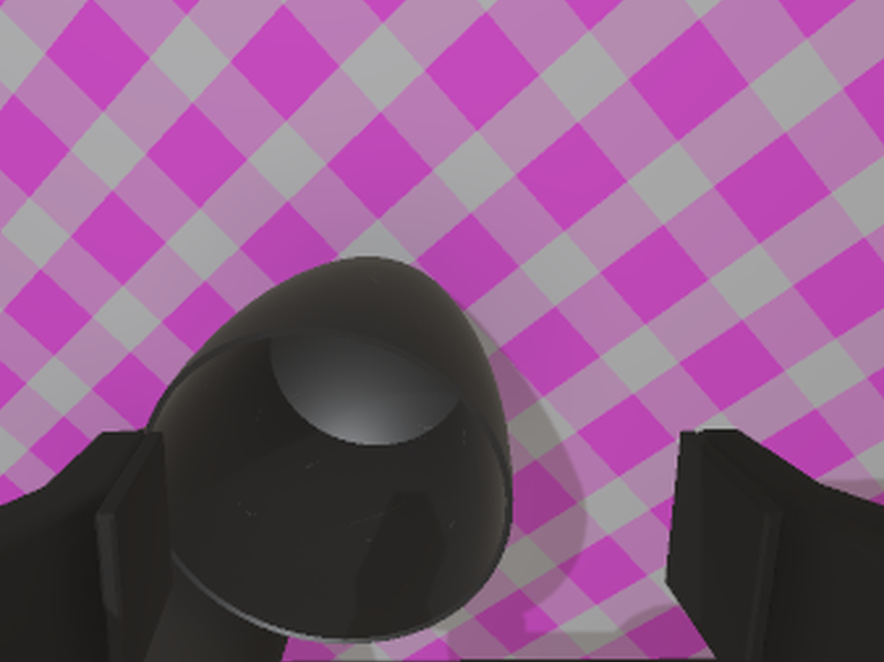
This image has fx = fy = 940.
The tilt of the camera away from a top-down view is 24 degrees.
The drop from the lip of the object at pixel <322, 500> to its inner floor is 2.8 inches.
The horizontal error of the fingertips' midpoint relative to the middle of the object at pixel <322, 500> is 1.8 inches.
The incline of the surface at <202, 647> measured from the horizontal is 90 degrees.
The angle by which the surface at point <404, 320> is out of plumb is 4 degrees.
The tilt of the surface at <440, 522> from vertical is 8 degrees.
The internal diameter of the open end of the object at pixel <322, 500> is 3.1 inches.
